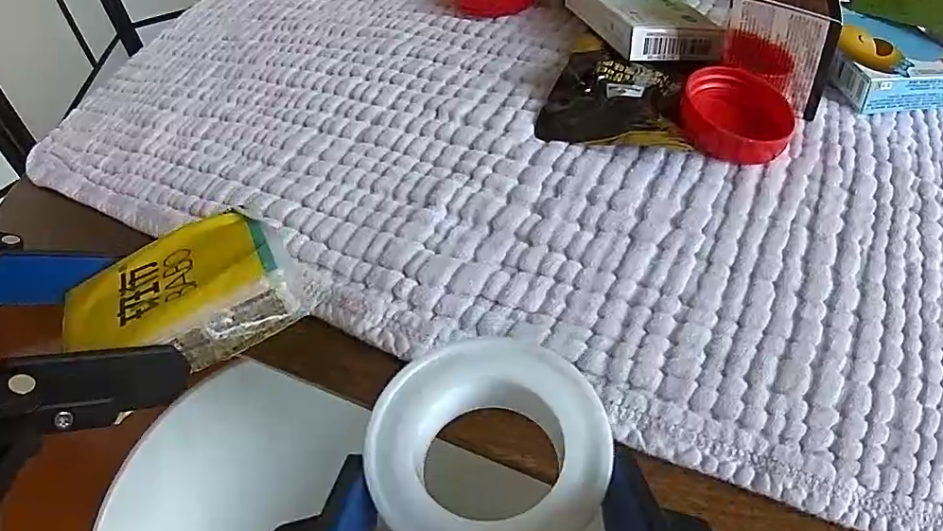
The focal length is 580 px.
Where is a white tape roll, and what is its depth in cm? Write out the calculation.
Location: (465, 376)
Opposite edges: (370, 422), (603, 493)
Size in pixels = √((603 − 370)² + (493 − 422)²) = 244 px
Actual size ≈ 4.9 cm
Distance from the camera = focal length × actual size / size in pixels = 580 × 4.9 / 244 = 11.6 cm
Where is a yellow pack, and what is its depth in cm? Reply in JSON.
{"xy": [208, 291], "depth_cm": 13.9}
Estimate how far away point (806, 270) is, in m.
0.179
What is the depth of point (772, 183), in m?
0.201
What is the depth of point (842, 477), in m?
0.140
